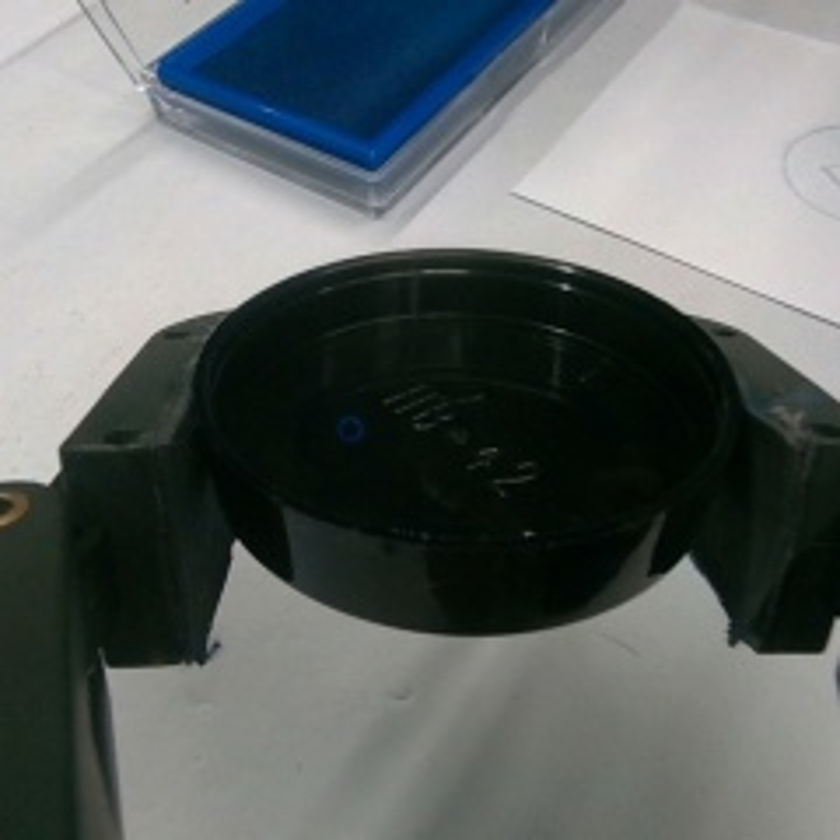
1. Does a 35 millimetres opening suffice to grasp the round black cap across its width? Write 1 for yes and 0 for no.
0
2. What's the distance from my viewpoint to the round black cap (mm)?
96 millimetres
